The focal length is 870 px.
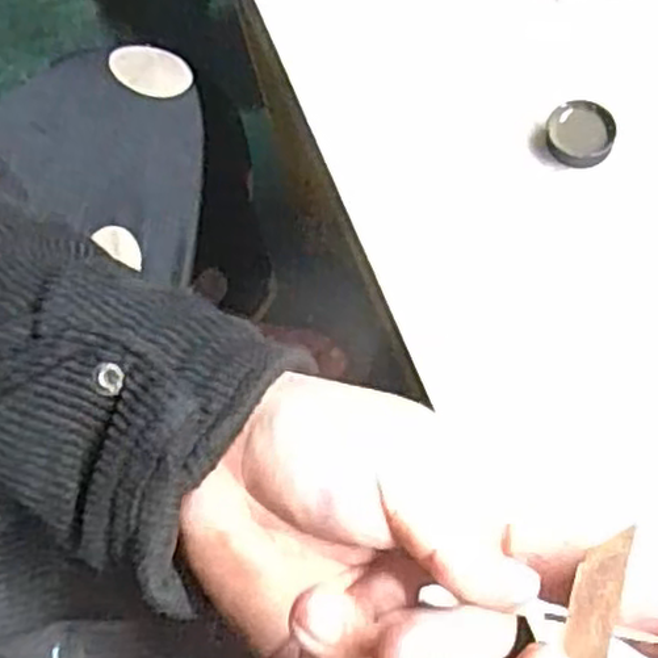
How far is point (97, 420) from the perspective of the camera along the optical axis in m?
0.271

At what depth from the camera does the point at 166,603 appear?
0.877 ft

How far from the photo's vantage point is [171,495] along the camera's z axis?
255 mm

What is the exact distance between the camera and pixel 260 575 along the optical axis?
264 mm

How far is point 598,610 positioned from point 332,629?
2.82 inches

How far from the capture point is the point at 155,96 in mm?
492

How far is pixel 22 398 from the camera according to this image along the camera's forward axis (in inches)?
10.71

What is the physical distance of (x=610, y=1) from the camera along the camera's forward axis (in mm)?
410

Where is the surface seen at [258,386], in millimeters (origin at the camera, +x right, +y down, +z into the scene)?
(-20, 16, 271)

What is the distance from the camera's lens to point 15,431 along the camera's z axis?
0.899 feet

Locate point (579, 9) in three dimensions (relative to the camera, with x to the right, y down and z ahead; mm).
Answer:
(127, -161, 414)

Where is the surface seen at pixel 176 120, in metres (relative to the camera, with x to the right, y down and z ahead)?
(-0.082, -0.117, 0.490)

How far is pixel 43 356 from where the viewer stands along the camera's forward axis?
270 millimetres
